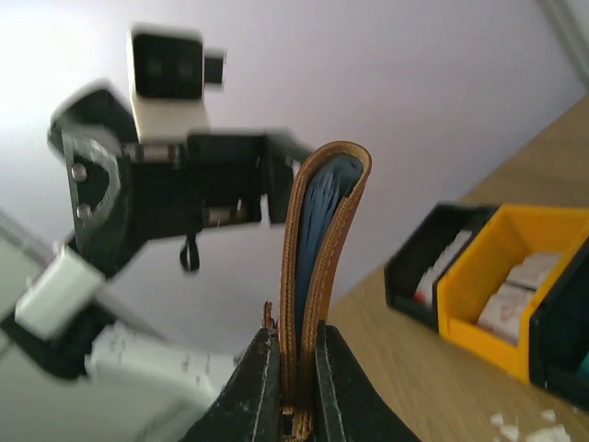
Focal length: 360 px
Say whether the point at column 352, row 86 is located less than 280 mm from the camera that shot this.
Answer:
no
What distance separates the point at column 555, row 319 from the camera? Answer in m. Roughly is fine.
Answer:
roughly 0.32 m
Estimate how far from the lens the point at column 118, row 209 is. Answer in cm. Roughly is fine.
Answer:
roughly 17 cm
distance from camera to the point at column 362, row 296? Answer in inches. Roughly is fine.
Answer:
roughly 27 in
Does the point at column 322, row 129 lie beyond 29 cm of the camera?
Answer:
yes
